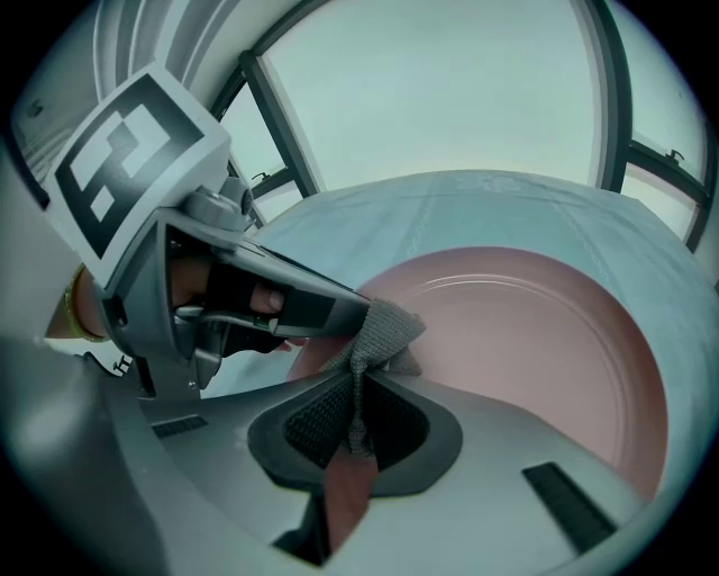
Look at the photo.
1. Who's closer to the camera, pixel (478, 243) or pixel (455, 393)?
Pixel (455, 393)
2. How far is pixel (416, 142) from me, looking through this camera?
About 0.648 metres
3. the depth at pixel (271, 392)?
About 0.068 metres
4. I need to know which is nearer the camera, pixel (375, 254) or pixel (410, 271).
Pixel (410, 271)
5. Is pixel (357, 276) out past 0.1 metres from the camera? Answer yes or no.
Yes
